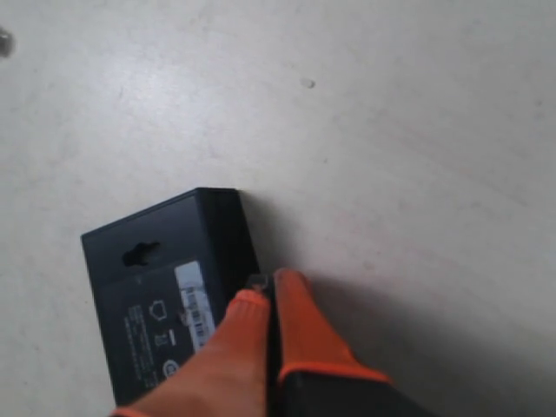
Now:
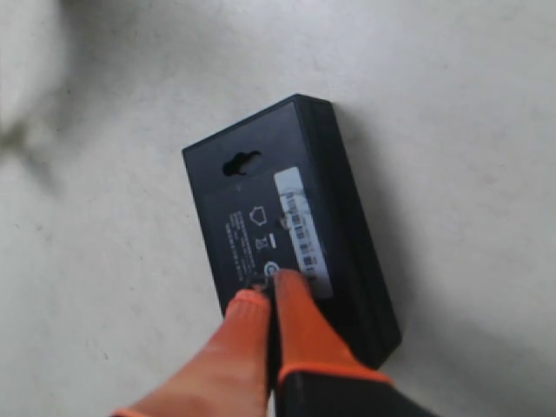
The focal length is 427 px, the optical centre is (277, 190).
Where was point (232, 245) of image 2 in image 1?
[130, 340]
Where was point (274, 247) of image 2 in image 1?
[173, 344]
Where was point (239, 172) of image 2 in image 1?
[139, 263]
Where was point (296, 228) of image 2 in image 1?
[196, 324]
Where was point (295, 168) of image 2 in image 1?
[196, 263]
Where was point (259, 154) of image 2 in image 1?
[160, 245]
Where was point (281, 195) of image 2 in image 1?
[182, 289]
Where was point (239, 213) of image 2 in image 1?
[138, 306]
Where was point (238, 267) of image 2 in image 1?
[136, 364]
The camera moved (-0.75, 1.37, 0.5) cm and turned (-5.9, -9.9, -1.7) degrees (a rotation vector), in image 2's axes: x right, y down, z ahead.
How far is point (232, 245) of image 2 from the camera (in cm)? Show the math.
Same point in image 1: (130, 340)
Lens distortion: small
With the camera's turn undone = (130, 340) rotated by (5.9, 9.9, 1.7) degrees = (208, 284)
Shift in y = 284 - 245 = 39 px
Pixels from centre = 284 - 190 = 94 px
Depth = (focal length * move down - pixels from centre * move ahead) / shift = (427 * 1.37 - 94 * 0.5) / 39 = (584.99 - 47) / 39 = 537.99 / 39 = 13.8 cm
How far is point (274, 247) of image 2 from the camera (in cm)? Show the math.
Same point in image 1: (173, 344)
Lens distortion: small
With the camera's turn undone = (173, 344) rotated by (5.9, 9.9, 1.7) degrees = (247, 291)
Shift in y = 291 - 247 = 44 px
Pixels from centre = 291 - 190 = 101 px
Depth = (focal length * move down - pixels from centre * move ahead) / shift = (427 * 1.37 - 101 * 0.5) / 44 = (584.99 - 50.5) / 44 = 534.49 / 44 = 12.1 cm
